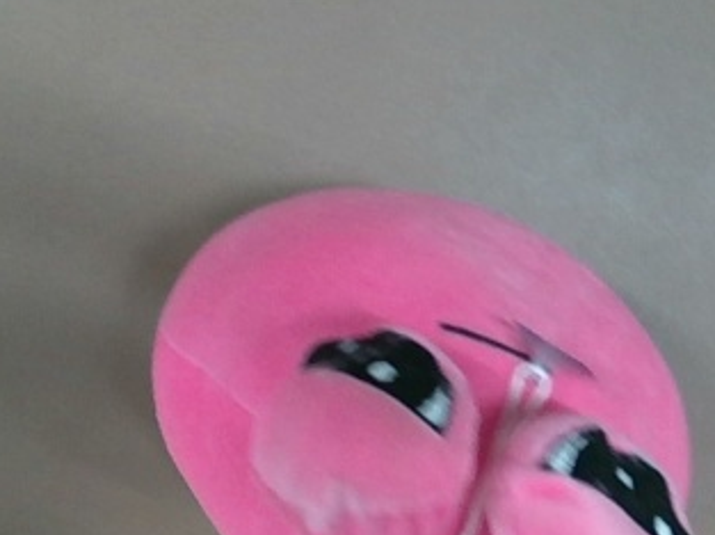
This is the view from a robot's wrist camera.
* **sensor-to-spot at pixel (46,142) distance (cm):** 37.2
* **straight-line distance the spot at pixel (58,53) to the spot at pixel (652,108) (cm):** 24.0
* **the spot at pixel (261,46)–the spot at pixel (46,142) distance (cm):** 9.8
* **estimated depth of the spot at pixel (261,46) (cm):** 36.3
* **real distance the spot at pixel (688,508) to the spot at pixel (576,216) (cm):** 13.5
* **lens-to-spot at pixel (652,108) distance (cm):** 35.6
